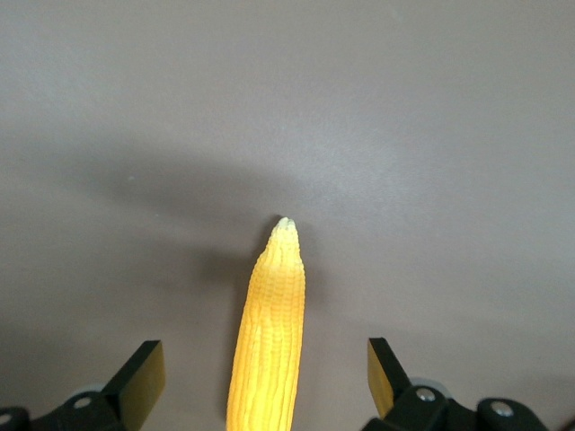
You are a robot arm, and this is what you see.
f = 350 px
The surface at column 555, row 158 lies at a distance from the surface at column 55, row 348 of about 42.6 cm.
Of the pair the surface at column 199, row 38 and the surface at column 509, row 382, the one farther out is the surface at column 509, row 382.
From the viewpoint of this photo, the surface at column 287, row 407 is 24.3 cm away.
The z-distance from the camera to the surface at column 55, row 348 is 27.5 cm.
